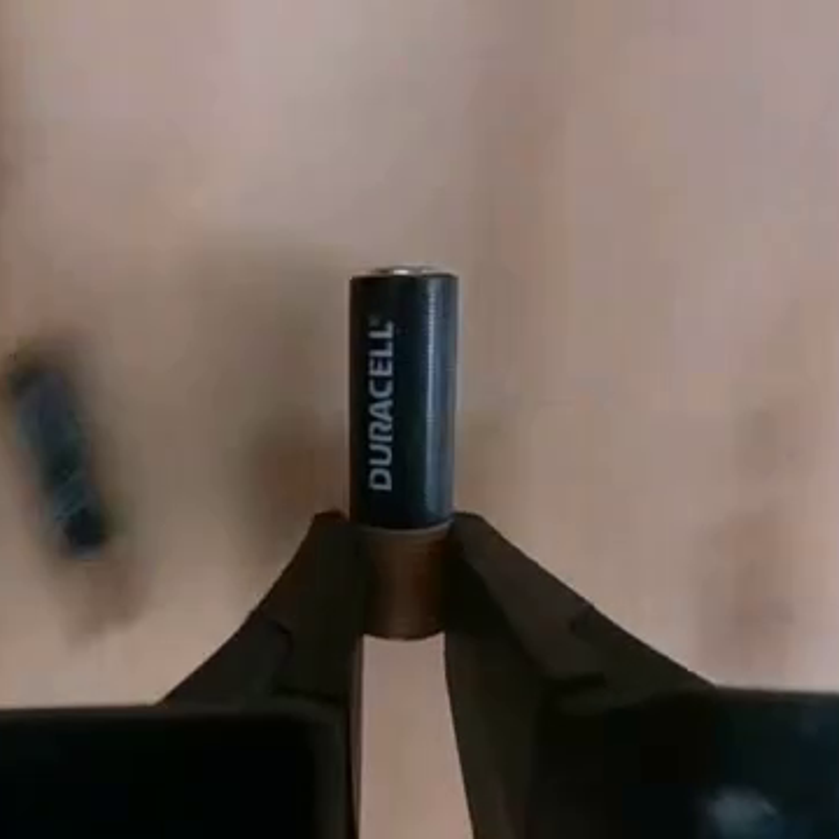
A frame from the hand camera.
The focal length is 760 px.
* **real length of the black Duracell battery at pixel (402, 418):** 47 millimeters
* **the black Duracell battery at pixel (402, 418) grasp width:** 13 millimeters
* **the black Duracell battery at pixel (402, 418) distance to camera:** 95 millimeters
